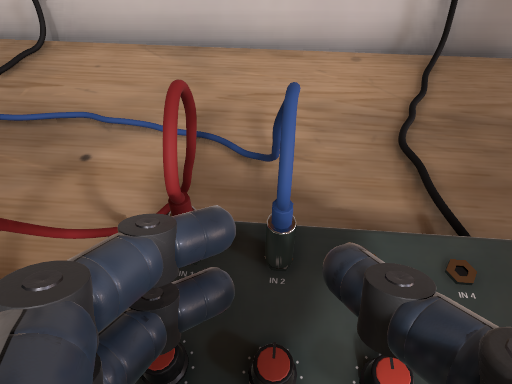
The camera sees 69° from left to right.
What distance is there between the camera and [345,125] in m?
0.331

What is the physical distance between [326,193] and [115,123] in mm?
196

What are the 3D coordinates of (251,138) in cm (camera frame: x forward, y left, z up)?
(31.9, 0.4, 4.6)

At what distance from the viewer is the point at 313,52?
16.54 inches

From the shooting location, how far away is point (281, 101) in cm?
35.6

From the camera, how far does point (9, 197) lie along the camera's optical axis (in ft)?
0.901

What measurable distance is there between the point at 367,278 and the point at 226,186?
0.191 meters

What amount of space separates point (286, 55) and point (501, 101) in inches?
8.65

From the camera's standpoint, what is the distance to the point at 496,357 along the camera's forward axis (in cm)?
7.2

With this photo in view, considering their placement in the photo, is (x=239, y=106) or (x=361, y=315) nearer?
(x=361, y=315)

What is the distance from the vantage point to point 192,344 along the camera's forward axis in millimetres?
158

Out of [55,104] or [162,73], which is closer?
[55,104]

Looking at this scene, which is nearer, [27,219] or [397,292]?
[397,292]

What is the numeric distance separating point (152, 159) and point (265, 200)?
101 millimetres

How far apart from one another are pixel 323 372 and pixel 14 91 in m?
0.387

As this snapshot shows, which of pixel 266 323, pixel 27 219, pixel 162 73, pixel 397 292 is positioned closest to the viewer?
pixel 397 292

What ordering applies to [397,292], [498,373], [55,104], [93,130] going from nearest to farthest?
[498,373], [397,292], [93,130], [55,104]

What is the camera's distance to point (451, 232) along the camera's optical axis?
0.252 m

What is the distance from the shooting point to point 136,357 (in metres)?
0.094

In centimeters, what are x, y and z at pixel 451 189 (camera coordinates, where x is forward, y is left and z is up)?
(27.8, -14.6, 0.2)

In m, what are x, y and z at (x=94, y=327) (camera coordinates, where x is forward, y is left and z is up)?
(0.072, 0.031, -0.026)

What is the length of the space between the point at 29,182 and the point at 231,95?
0.190 m

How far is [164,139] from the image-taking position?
5.49 inches
